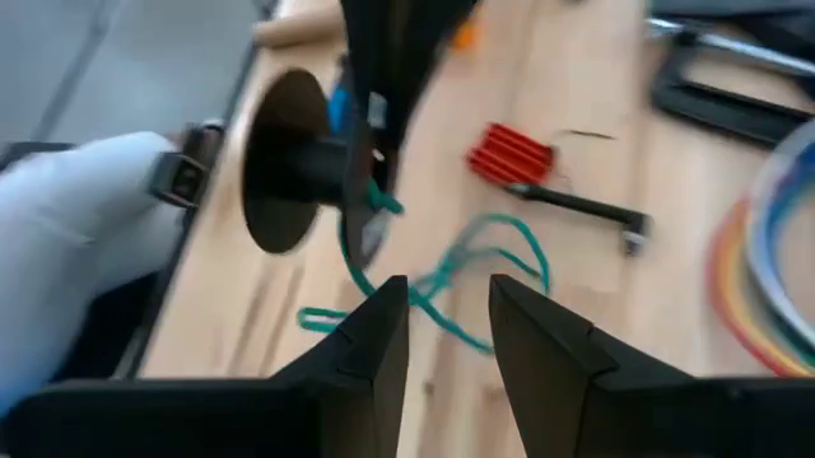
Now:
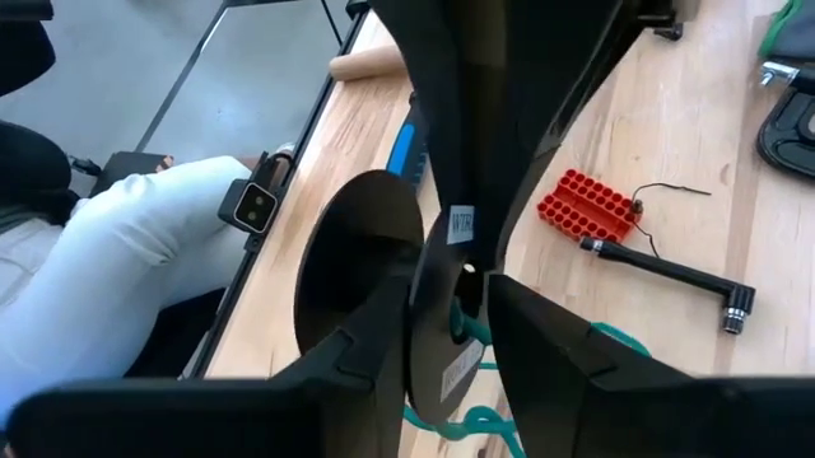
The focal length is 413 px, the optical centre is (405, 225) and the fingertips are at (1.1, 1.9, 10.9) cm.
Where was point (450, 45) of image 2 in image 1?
out of view
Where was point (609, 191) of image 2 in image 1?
[528, 140]
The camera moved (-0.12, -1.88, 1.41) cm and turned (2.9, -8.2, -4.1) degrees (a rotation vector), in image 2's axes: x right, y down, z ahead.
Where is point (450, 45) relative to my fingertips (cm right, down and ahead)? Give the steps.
Same point in image 1: out of view, so can't triangulate
Depth ≈ 9.0 cm
Right of the camera = (x - centre x) * depth / focal length = (450 - 405) * 9.0 / 413 = 1.0 cm
Down from the camera = (y - centre y) * depth / focal length = (45 - 225) * 9.0 / 413 = -3.9 cm
From the fingertips = (right, down, depth) - fingertips = (1.0, -3.9, 9.0) - (1.1, 1.9, 10.9) = (-0.1, -5.8, -1.9) cm
Between the fingers? no
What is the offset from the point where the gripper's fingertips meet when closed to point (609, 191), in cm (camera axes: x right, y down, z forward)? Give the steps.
Same point in image 1: (528, 140)
Lens distortion: small
Without the rotation = (528, 140) rotated by (-2.9, 8.2, 4.1) degrees = (600, 169)
Disparity in y = 169 - 191 = -22 px
Pixels from centre = 169 - 225 = -56 px
Depth = (focal length * move down - pixels from centre * move ahead) / disparity = (413 * (-1.88) - (-56) * 1.41) / (-22) = (-776.44 - (-78.96)) / (-22) = -697.48 / (-22) = 31.7 cm
Right of the camera = (x - centre x) * depth / focal length = (609 - 405) * 31.7 / 413 = 15.7 cm
Down from the camera = (y - centre y) * depth / focal length = (191 - 225) * 31.7 / 413 = -2.6 cm
From the fingertips = (right, down, depth) - fingertips = (15.7, -2.6, 31.7) - (1.1, 1.9, 10.9) = (14.6, -4.5, 20.8) cm
Between the fingers? no
